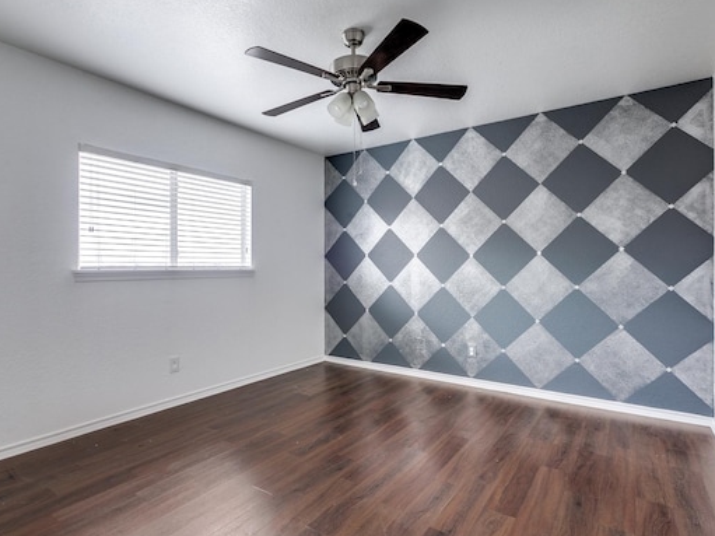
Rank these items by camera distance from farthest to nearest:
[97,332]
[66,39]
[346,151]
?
[346,151] → [97,332] → [66,39]

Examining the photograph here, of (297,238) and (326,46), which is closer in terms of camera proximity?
(326,46)

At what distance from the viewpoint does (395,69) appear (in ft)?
8.54

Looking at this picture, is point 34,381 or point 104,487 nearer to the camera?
point 104,487

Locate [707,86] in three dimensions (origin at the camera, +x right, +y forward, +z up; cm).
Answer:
(251, 278, 131)

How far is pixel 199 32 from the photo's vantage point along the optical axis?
7.12 ft

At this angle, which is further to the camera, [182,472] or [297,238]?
[297,238]

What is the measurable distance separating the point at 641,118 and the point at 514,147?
3.07ft

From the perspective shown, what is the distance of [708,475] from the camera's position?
85.8 inches

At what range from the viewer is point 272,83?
110 inches

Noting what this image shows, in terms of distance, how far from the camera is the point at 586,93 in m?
3.02

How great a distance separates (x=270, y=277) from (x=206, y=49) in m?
2.28

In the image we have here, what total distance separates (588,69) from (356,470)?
3006mm

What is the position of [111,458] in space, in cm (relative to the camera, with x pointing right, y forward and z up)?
(-149, 234, -115)

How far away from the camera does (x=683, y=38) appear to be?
2278 mm

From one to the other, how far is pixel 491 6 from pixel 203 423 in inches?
128

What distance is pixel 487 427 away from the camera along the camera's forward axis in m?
2.83

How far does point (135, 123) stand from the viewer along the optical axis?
115 inches

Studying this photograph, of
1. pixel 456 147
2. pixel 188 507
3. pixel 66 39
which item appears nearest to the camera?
pixel 188 507

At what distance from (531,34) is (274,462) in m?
2.93

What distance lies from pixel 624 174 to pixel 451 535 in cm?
290

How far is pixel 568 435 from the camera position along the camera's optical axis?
8.81ft

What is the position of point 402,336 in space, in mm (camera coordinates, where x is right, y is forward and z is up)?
(478, 4221, -737)
